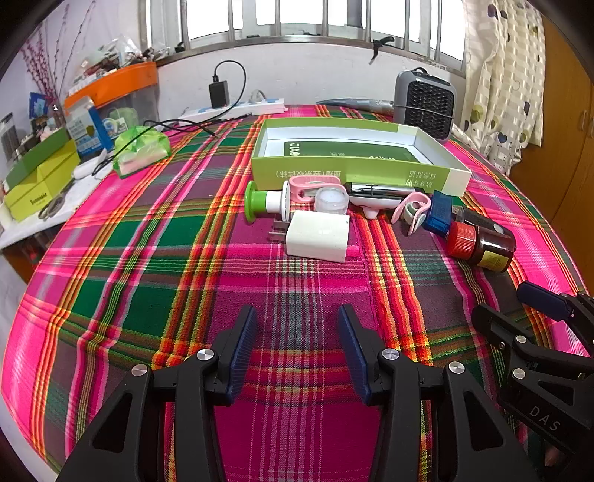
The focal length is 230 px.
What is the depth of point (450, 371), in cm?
6.0
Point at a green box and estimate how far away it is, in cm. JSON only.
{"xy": [415, 164], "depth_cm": 18.7}
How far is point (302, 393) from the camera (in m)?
0.10
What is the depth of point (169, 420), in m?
0.08
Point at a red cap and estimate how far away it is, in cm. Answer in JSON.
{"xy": [463, 235], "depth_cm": 13.5}
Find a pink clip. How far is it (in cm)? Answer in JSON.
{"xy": [297, 183], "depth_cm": 19.9}
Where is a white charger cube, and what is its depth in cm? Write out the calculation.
Position in the image: (314, 235)
Edges: (287, 231), (348, 239)
Size in the image = √((348 − 287)² + (239 − 231)²) = 62 px
Real size ≈ 3.9 cm
Distance = focal length × real size / size in the image = 230 × 3.9 / 62 = 14.5 cm
